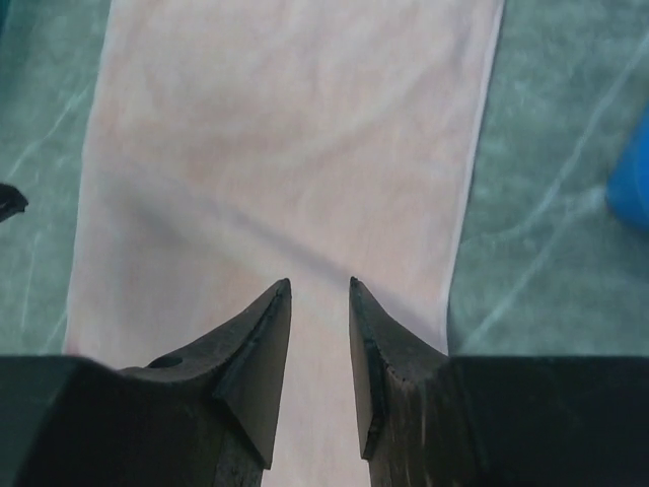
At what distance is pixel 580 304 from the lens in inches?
11.02

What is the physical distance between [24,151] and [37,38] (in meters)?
0.114

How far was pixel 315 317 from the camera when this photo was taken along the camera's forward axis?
315 mm

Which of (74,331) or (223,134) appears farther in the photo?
(74,331)

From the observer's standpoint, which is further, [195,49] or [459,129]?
[195,49]

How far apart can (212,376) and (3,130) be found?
1.571 ft

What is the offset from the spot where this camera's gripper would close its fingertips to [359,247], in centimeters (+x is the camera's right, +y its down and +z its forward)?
(2.6, -1.4, 16.4)

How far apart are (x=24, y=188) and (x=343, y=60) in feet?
1.098

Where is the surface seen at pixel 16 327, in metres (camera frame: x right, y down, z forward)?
(-0.310, 0.084, 0.387)

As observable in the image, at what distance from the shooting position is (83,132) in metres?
0.377

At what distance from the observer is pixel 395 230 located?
309 millimetres

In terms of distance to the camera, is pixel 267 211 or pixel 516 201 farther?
pixel 267 211

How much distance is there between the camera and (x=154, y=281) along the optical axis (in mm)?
350

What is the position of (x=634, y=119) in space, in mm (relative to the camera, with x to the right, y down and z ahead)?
(212, -86, 277)

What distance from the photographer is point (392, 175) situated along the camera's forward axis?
0.312 m

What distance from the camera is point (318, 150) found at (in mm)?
325

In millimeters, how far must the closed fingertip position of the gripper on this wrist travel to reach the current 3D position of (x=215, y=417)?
93

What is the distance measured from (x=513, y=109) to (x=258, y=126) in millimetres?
203

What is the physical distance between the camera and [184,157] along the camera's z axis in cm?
35.2

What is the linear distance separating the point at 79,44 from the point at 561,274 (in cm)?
47.3

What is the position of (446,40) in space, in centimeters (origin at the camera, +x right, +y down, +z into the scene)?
(8.8, -15.6, 30.7)

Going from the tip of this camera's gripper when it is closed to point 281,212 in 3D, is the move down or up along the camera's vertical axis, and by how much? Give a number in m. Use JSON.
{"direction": "up", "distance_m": 0.042}

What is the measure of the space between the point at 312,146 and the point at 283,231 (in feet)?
0.242

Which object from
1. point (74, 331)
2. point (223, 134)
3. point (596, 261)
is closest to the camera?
point (596, 261)

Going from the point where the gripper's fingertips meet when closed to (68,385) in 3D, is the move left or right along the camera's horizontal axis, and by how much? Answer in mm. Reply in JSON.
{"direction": "left", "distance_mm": 17}

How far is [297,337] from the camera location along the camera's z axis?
319mm

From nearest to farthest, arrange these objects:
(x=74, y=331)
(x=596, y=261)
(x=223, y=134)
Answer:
(x=596, y=261), (x=223, y=134), (x=74, y=331)
